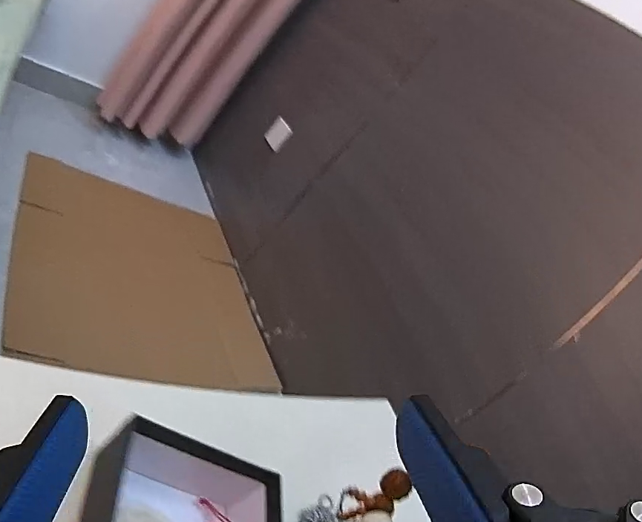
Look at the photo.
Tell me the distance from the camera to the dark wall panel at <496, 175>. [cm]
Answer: 88.1 cm.
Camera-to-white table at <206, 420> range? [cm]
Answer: 32.5 cm.
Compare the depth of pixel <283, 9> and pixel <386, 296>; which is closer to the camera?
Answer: Pixel <386, 296>.
